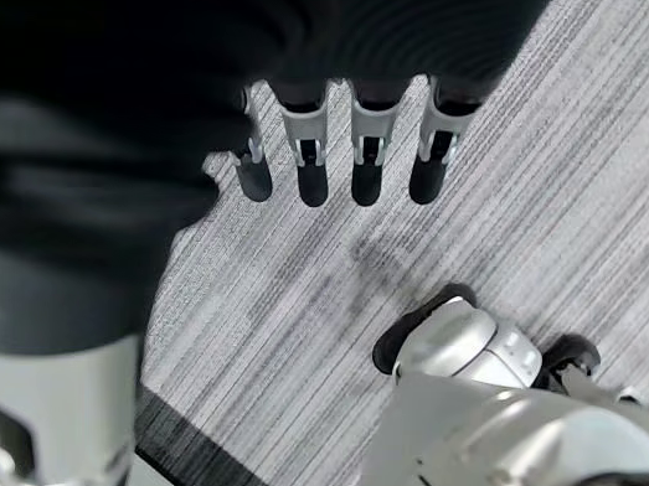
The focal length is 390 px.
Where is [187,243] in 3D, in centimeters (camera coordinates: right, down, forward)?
(-21.2, 0.2, 60.9)

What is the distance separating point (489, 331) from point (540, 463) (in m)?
0.28

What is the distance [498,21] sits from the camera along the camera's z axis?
0.07 metres

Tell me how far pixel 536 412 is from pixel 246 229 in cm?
51.0

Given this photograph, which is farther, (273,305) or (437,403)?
(273,305)

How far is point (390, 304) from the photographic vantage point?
0.59 m

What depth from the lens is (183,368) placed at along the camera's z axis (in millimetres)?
620

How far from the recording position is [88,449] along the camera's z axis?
0.07 m

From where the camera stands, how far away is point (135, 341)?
0.225 ft

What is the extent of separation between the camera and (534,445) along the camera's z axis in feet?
0.41

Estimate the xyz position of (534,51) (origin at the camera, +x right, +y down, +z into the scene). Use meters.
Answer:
(0.290, -0.265, 0.562)

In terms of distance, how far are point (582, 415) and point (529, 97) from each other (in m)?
0.54

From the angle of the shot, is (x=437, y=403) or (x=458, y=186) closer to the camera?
(x=437, y=403)

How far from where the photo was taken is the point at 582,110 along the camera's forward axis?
0.56 m

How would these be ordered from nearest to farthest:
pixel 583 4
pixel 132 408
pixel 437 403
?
1. pixel 132 408
2. pixel 437 403
3. pixel 583 4

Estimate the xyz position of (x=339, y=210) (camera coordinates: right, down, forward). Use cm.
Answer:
(2.2, -4.9, 58.7)

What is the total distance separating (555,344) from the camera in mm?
569

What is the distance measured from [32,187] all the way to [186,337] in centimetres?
61.9

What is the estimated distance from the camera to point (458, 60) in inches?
3.12

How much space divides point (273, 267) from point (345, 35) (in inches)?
21.48

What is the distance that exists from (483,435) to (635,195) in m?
0.58

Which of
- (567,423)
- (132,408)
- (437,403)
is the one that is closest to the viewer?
(132,408)
